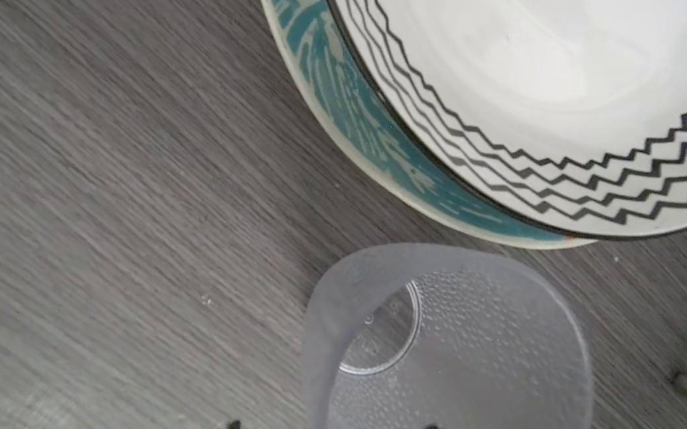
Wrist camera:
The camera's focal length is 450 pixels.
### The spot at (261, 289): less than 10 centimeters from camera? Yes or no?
No.

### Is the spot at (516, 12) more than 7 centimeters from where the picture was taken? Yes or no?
Yes.

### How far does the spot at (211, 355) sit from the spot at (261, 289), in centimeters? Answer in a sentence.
The segment joining the spot at (261, 289) and the spot at (211, 355) has a length of 3.0 centimeters.

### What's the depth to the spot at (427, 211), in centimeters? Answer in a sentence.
The z-distance from the camera to the spot at (427, 211) is 14.5 centimeters.

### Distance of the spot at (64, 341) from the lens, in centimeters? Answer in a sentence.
Along the camera's viewing axis, the spot at (64, 341) is 15.2 centimeters out.

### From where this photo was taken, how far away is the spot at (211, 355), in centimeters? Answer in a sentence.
The distance from the camera to the spot at (211, 355) is 16.7 centimeters.

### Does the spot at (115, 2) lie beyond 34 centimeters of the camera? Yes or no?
No.

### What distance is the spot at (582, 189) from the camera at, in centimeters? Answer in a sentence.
The distance from the camera to the spot at (582, 189) is 15.0 centimeters.

